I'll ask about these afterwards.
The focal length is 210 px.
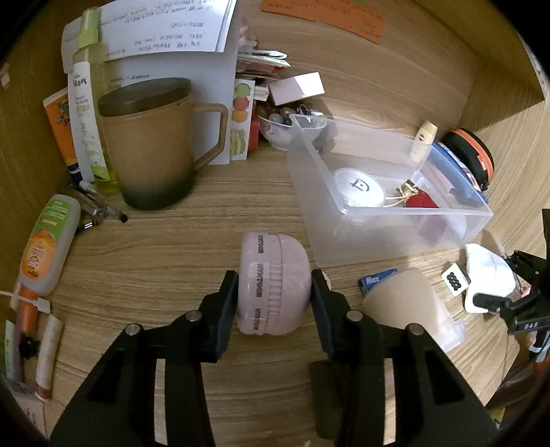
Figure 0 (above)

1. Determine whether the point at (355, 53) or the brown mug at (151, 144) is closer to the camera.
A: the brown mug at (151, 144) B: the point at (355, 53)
A
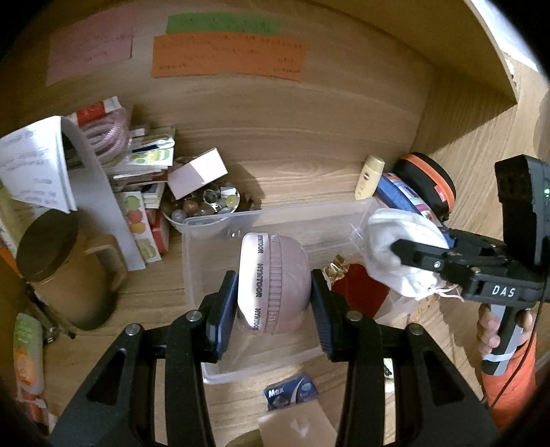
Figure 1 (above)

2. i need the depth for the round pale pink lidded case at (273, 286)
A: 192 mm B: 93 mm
B
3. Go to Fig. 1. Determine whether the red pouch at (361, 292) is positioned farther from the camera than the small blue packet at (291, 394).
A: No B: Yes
B
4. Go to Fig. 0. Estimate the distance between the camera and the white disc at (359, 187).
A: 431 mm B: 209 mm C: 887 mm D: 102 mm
B
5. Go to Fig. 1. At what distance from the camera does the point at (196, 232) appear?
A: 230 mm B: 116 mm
A
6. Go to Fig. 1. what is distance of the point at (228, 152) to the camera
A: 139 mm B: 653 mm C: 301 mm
C
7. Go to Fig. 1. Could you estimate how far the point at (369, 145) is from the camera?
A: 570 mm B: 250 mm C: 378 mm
C
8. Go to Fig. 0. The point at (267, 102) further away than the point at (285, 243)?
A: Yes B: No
A
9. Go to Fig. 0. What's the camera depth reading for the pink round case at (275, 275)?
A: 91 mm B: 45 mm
A
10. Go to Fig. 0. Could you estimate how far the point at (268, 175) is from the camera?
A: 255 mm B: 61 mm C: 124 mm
A
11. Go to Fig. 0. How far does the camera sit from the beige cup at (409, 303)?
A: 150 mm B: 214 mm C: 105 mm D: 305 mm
C
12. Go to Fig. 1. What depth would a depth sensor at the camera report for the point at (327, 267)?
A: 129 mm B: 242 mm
B
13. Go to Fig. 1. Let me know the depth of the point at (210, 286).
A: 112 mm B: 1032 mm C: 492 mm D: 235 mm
D
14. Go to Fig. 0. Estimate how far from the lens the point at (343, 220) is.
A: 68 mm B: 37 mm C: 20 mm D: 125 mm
D
